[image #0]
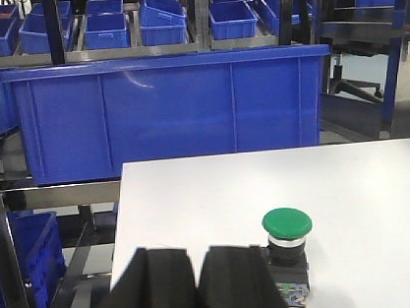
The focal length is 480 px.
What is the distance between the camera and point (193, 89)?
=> Approximately 69.0 centimetres
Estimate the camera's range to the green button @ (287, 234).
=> Approximately 35.8 centimetres
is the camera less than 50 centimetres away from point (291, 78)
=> No
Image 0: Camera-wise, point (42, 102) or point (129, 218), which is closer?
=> Point (129, 218)
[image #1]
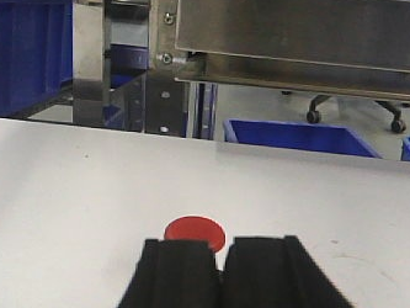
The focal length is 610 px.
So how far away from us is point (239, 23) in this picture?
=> Approximately 58.5 centimetres
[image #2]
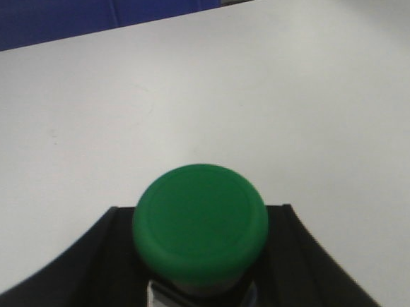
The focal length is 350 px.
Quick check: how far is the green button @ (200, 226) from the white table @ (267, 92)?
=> Approximately 18.5 centimetres
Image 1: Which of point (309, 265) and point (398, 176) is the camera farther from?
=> Point (398, 176)
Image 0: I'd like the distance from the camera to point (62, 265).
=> Approximately 110.6 centimetres
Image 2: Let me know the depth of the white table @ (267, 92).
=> Approximately 25.9 centimetres
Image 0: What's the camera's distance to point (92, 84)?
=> Approximately 66.9 centimetres
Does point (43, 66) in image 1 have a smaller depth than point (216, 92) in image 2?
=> No
